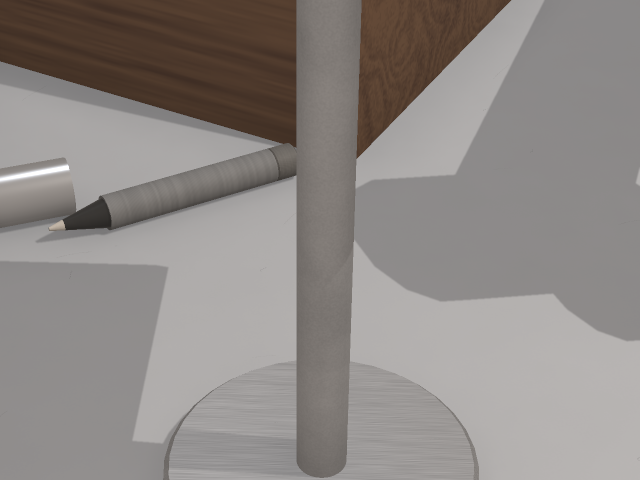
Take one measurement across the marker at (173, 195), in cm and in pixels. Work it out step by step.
Physical span: about 1.6 cm
Edge pixels: (168, 176), (177, 210)
Span in the image = sqrt((177 - 168)^2 + (210 - 176)^2) = 35 px
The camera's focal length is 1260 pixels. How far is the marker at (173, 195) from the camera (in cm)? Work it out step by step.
Depth = focal length * physical span / span in the image = 1260 * 1.6 / 35 = 57.6 cm
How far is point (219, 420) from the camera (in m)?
0.468
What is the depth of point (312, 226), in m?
0.383
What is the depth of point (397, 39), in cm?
63.6
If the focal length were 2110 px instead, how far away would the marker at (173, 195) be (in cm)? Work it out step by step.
Depth = focal length * physical span / span in the image = 2110 * 1.6 / 35 = 96.5 cm
